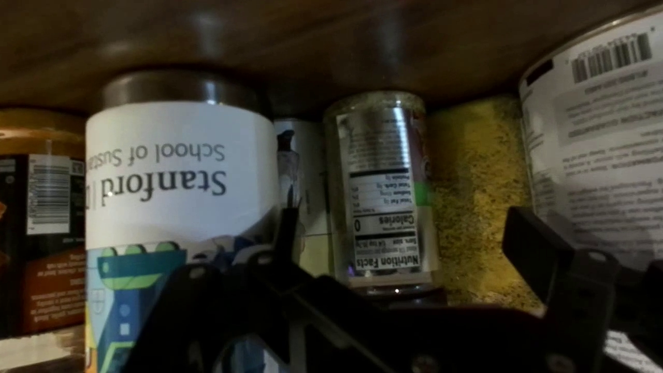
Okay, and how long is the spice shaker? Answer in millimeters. 96
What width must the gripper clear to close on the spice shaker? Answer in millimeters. 52
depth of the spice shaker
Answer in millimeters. 178
